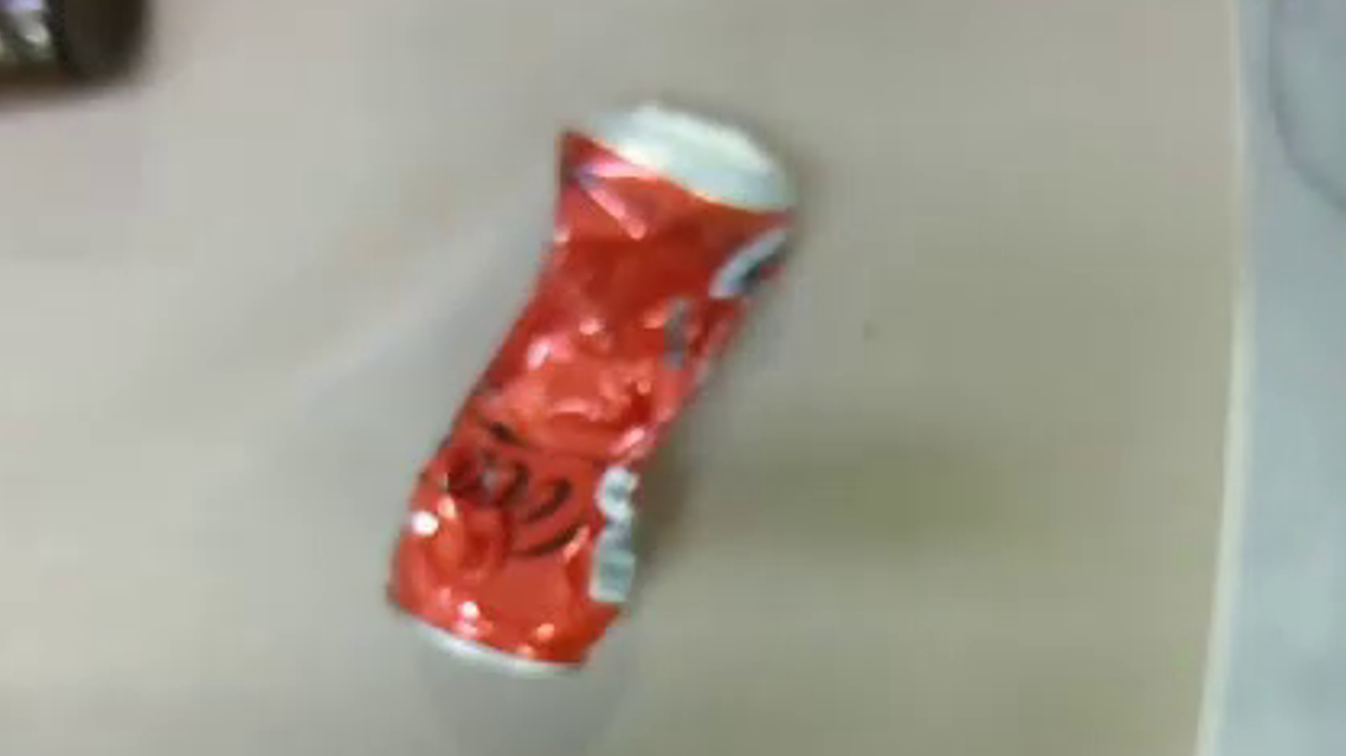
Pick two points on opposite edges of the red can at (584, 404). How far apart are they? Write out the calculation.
Physical size ≈ 12.4 cm
Opposite edges: (476, 654), (708, 120)
Apparent size = √((708 - 476)² + (654 - 120)²) = 582 px
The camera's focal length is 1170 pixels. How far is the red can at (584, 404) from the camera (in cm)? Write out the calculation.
Depth = focal length · physical size / apparent size = 1170 · 12.4 / 582 = 24.9 cm
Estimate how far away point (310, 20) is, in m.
0.26
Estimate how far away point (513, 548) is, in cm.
25.4
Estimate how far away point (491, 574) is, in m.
0.25
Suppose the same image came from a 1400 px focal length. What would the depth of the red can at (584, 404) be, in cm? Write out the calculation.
Depth = focal length · physical size / apparent size = 1400 · 12.4 / 582 = 29.8 cm
